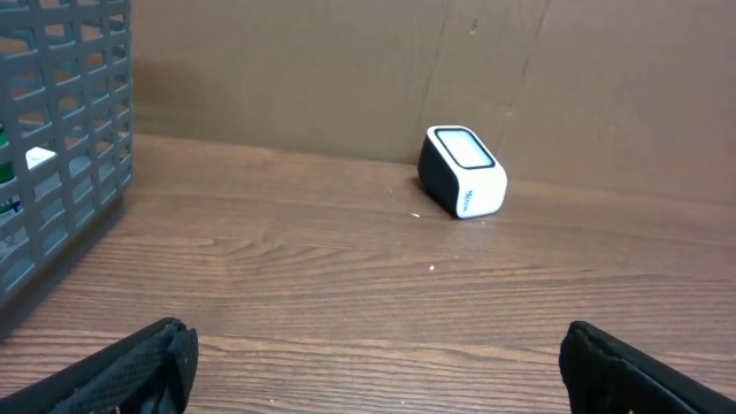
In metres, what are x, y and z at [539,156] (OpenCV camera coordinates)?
(0.305, -0.091, 0.665)

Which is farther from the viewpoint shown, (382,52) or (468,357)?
(382,52)

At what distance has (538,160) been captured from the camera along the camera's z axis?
2.194ft

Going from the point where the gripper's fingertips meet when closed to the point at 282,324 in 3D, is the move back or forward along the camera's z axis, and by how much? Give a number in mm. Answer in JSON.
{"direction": "forward", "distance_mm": 211}

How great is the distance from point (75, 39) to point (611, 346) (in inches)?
13.10

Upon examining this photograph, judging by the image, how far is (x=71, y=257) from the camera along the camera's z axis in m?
0.323

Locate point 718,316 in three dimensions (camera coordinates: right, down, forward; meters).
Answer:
(0.390, 0.121, 0.413)

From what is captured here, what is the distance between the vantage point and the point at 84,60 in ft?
0.861

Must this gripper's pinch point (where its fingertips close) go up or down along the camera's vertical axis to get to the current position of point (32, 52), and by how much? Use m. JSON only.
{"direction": "up", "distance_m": 0.123}

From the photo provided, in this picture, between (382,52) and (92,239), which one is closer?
(92,239)

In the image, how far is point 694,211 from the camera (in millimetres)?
676

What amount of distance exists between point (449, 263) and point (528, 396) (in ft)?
0.521

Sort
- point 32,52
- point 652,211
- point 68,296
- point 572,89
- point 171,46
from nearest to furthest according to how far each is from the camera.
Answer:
point 32,52 < point 68,296 < point 171,46 < point 572,89 < point 652,211

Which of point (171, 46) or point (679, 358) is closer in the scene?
point (679, 358)

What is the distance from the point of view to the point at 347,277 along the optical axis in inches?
14.51

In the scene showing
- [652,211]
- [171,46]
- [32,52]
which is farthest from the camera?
[652,211]

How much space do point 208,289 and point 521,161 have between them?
21.93 inches

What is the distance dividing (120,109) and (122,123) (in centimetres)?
1.6

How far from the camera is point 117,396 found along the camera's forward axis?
0.241 ft

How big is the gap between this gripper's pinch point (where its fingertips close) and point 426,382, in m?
0.215

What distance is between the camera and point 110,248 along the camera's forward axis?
348mm

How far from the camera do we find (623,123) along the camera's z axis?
64.2 centimetres

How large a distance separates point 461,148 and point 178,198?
0.370 metres

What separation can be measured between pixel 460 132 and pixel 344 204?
0.666 ft

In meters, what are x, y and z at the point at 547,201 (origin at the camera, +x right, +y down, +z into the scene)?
(0.290, -0.010, 0.604)

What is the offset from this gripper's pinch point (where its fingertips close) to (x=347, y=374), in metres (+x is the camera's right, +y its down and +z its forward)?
(-0.015, 0.090, 0.182)

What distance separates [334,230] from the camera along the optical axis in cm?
43.6
